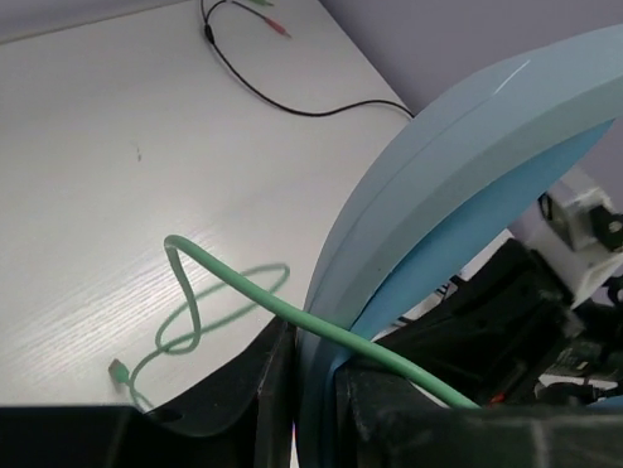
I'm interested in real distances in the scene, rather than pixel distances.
Give me the direct distance from the spot at pixel [62, 401] to the spot at pixel [48, 96]. Round it. Say it as you would aloud.
Thirty-five centimetres
The spot at pixel [291, 9] from the spot at pixel [529, 268], distance? Round it. Say it as you would aloud.
Sixty-nine centimetres
What's the distance from my viewpoint to the spot at pixel [291, 9]? Round it. Say it as you would aloud.
Eighty-four centimetres
Check if the spot at pixel [529, 268] is closer to camera than the spot at pixel [564, 101]. (Y/N)
N
What's the depth of the spot at pixel [164, 119] in this frame? Round it. Say it as you would aloud.
Sixty-four centimetres
